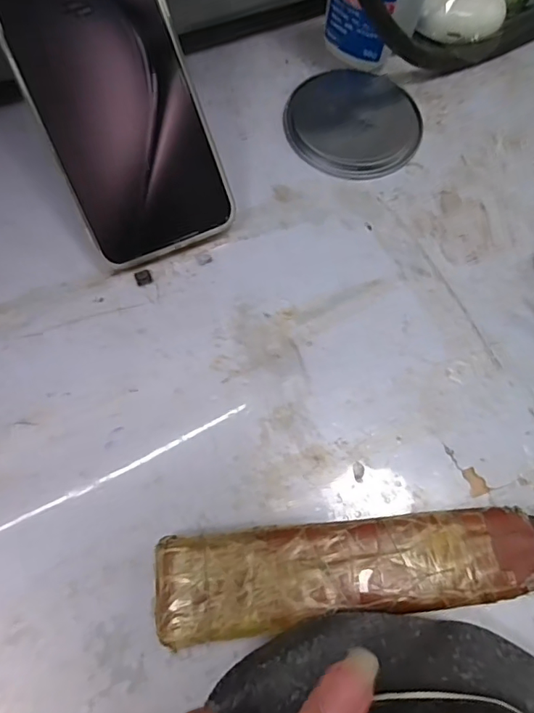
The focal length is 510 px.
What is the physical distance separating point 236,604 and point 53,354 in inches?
5.60

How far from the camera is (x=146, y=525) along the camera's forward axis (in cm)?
22.8

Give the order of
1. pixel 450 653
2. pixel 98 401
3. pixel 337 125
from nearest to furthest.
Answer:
pixel 450 653
pixel 98 401
pixel 337 125

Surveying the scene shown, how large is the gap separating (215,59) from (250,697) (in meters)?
0.343

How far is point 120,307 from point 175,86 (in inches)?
4.37

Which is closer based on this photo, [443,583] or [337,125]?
[443,583]

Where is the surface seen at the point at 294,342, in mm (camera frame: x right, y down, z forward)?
(14, -7, 257)

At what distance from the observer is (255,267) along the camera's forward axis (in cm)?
27.2

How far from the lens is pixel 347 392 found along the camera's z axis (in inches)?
9.78

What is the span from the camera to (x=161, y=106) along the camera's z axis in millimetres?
249

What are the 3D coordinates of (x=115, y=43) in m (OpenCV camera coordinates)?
(-0.070, -0.144, 0.236)

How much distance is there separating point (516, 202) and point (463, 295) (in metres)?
0.073

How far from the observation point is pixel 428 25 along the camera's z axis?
324mm

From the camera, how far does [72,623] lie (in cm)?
21.2

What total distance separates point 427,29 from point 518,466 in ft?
0.897

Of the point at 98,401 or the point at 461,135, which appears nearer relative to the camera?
the point at 98,401

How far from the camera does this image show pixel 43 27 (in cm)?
22.6

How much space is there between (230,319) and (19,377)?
4.10 inches

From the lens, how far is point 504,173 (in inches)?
11.86

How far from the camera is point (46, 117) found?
9.31 inches

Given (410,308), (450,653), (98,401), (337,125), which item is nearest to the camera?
(450,653)

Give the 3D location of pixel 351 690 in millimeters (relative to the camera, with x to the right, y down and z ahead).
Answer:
(26, 101, 155)
